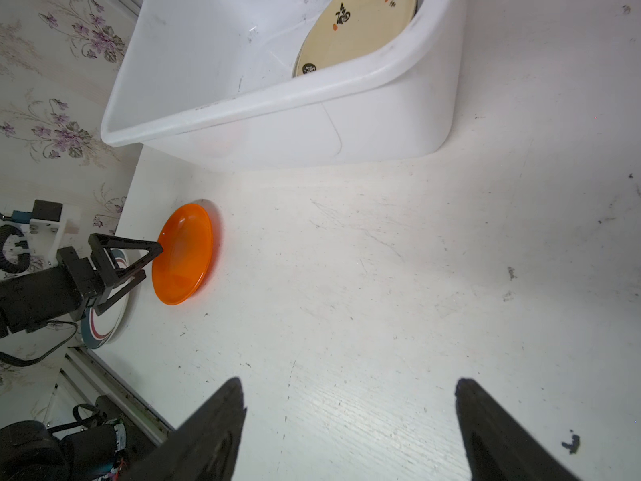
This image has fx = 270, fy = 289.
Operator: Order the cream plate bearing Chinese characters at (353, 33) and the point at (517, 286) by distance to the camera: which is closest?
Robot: Of the point at (517, 286) and the cream plate bearing Chinese characters at (353, 33), the one nearer the lens is the point at (517, 286).
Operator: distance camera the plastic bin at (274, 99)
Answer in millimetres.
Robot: Looking through the camera, the plastic bin at (274, 99) is about 182 mm away.
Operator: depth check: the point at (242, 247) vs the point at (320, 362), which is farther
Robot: In this photo, of the point at (242, 247) and the point at (320, 362), the more distant one is the point at (242, 247).
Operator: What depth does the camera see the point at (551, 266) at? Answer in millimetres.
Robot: Looking through the camera, the point at (551, 266) is about 192 mm away.
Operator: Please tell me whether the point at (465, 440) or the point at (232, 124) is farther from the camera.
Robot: Comparing how far the point at (465, 440) and the point at (232, 124) are from the camera, the farther is the point at (232, 124).
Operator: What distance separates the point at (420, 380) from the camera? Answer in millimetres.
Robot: In camera coordinates, the point at (420, 380) has a depth of 229 mm.
